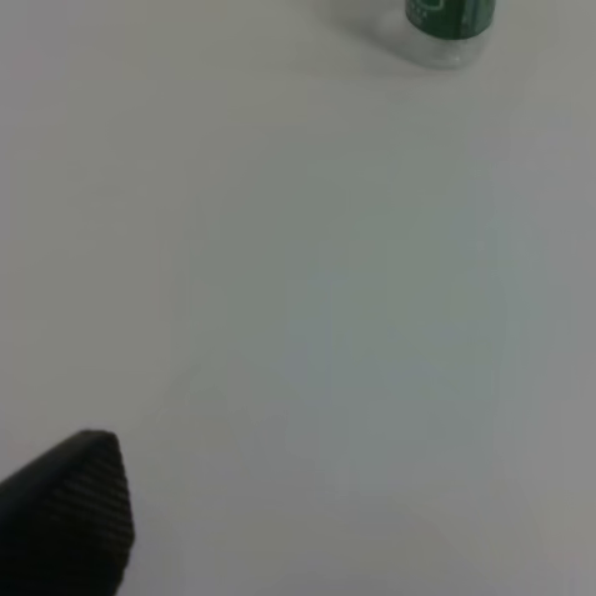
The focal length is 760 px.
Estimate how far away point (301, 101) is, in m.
0.440
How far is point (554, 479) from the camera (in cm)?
31.1
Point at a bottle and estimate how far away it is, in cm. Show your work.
Position in the image: (446, 38)
Edges: (407, 34), (487, 34)
Span in pixels = 487 - 407 = 80 px
Actual span ~ 4.7 cm
Distance from the camera = focal length * actual span / span in pixels = 760 * 4.7 / 80 = 44.6 cm
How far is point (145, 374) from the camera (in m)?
0.332
